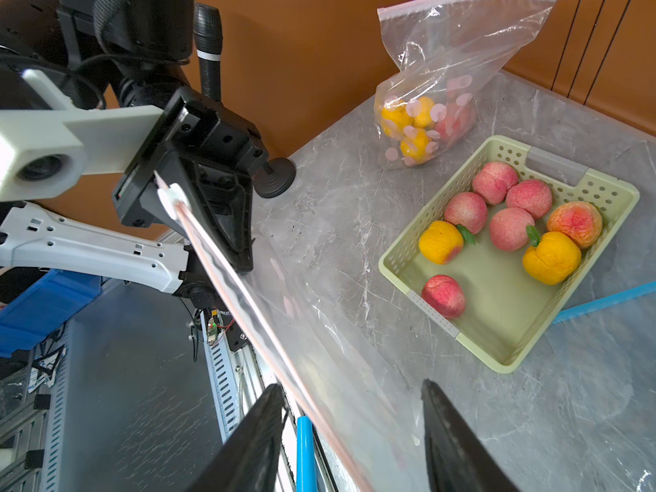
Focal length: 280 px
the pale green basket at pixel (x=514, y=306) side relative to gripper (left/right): Right.
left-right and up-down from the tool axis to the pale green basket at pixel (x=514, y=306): Right by 23.7 cm / down by 17.5 cm.
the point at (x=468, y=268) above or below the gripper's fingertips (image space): Above.
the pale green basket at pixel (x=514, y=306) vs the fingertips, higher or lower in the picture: Higher.
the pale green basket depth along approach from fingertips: 26.3 cm.
